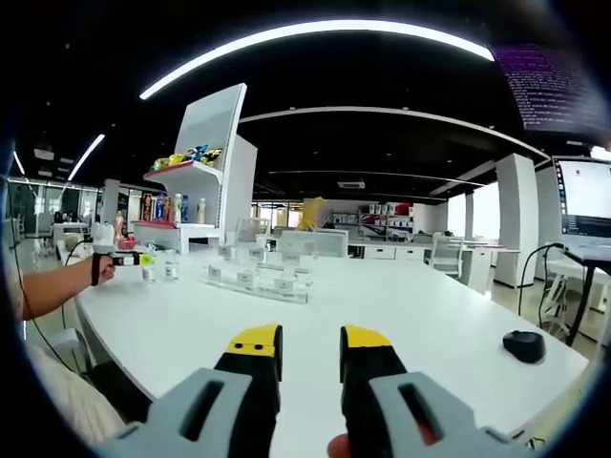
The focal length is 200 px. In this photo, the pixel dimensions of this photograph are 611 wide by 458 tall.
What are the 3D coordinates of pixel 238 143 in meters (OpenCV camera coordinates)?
(-1.366, -1.579, 3.268)

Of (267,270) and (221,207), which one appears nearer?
(267,270)

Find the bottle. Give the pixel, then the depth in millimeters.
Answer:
[148, 269], 397 millimeters

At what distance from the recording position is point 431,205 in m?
5.228

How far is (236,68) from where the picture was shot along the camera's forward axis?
190.7cm

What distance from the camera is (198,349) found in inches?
8.73

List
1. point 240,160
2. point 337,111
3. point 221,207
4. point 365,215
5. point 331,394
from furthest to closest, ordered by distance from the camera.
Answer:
point 365,215 > point 240,160 > point 337,111 > point 221,207 > point 331,394

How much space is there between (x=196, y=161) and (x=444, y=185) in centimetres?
606.4

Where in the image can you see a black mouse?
(524,345)

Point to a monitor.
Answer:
[583, 205]

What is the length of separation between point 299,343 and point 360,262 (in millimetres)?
874

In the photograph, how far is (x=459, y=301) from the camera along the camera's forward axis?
43.5cm

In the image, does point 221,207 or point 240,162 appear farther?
point 240,162

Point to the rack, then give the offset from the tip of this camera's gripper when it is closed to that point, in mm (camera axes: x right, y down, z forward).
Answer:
[257, 278], offset (-159, 73, 384)

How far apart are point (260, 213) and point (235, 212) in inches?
88.61

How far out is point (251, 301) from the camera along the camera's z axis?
0.457 metres

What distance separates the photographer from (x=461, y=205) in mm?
4945

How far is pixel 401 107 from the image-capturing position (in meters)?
2.365

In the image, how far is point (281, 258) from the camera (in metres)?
0.545

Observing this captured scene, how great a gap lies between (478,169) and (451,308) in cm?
544.5

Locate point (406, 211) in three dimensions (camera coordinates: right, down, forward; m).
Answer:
(2.644, -0.526, 5.280)
